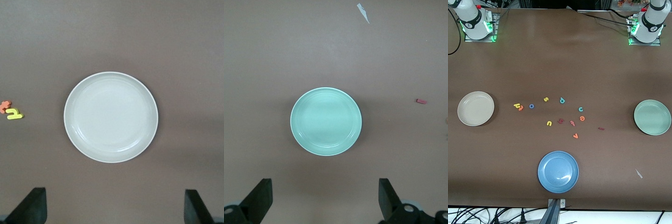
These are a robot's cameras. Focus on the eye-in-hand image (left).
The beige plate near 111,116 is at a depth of 515 millimeters.
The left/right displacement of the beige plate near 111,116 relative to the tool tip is 34 millimeters to the left.
